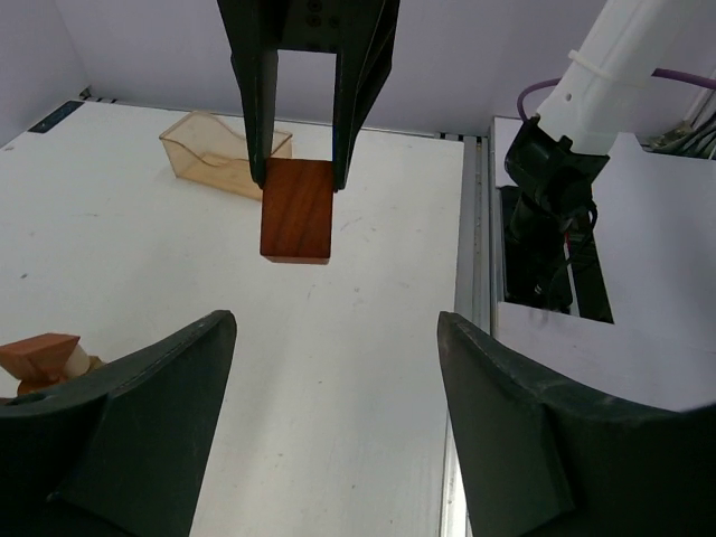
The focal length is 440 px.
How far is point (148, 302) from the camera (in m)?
0.47
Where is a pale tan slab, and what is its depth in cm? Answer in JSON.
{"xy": [218, 152], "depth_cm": 65.4}
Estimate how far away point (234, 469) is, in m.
0.36
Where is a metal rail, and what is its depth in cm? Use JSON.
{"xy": [476, 257], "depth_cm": 52.2}
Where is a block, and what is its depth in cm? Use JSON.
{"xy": [299, 209], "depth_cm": 18.7}
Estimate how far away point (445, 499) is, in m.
0.34
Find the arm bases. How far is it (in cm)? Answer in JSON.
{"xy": [548, 213], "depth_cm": 46.6}
